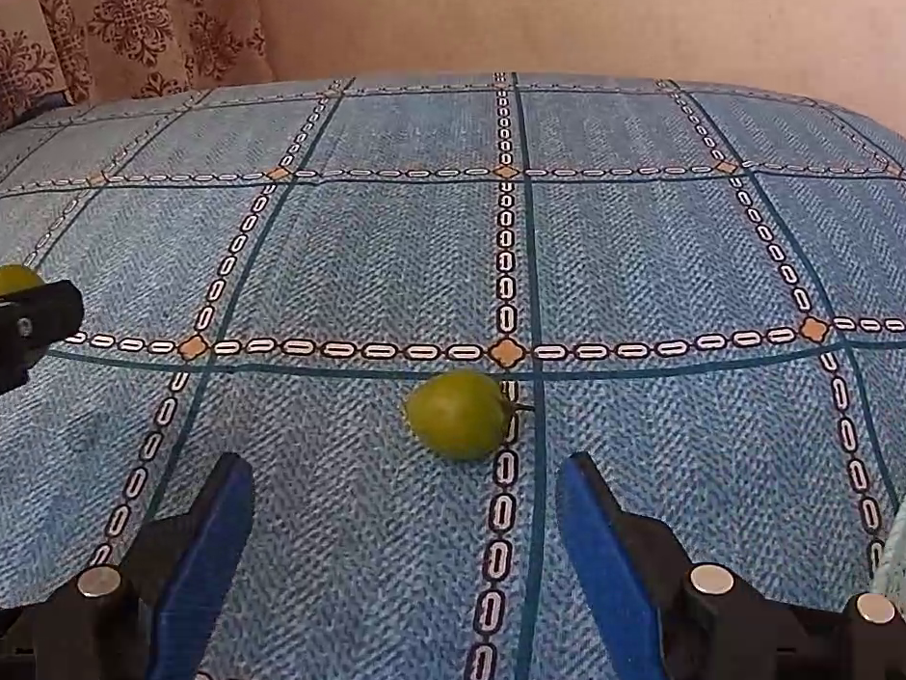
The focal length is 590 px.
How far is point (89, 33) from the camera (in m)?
0.633
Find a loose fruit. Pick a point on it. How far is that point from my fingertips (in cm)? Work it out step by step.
Where the fingertips would meet: at (405, 478), depth ~ 12.9 cm
Loose fruit: at (459, 415), depth ~ 17.7 cm
Ahead = object depth - fingertip depth = 17.7 - 12.9 = 4.8 cm
Right of the fingertips ~ 1.7 cm
Down from the fingertips ~ -0.6 cm
Total distance = sqrt(ahead**2 + right**2 + down**2) = sqrt(4.8**2 + 1.7**2 + (-0.6)**2) = 5.1 cm
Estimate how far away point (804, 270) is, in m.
0.219
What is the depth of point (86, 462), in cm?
19.9
